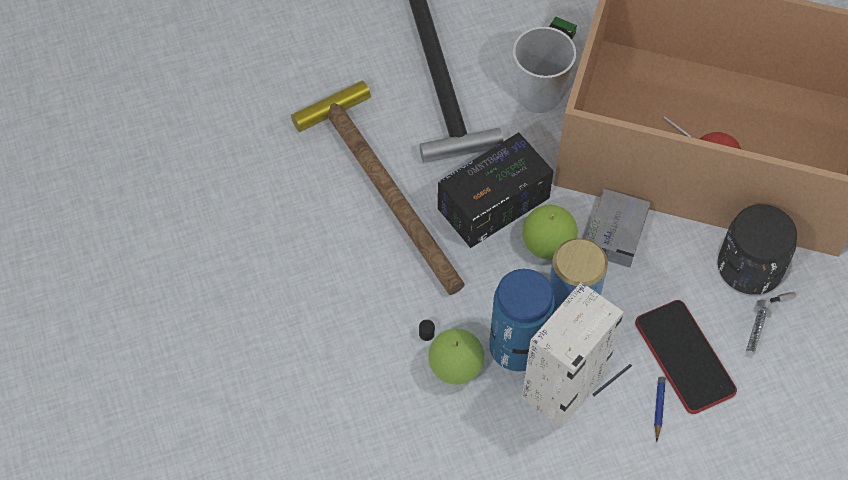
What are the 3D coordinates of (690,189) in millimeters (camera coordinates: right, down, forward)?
(339, -64, 1838)

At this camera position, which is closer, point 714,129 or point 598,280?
point 598,280

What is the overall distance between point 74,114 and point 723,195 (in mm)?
878

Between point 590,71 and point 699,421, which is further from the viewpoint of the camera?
point 590,71

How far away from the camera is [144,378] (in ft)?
5.86

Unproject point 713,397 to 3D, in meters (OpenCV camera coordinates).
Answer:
(0.354, 0.192, 1.765)

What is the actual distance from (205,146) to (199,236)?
0.14 meters

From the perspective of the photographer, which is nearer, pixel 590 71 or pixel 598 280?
pixel 598 280

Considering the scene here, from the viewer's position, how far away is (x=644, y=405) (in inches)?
69.64

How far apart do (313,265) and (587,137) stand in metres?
0.39

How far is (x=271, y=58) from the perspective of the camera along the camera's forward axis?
202.6 cm

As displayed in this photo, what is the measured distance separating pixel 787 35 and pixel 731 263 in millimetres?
335

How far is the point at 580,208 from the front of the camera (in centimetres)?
190.7

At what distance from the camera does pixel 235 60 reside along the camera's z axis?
6.640 ft

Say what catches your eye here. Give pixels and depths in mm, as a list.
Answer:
- hammer (447, 98): 1962 mm
- cup (542, 60): 1976 mm

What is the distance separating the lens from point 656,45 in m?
2.01

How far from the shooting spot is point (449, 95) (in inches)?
77.34

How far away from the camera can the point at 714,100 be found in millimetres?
1989
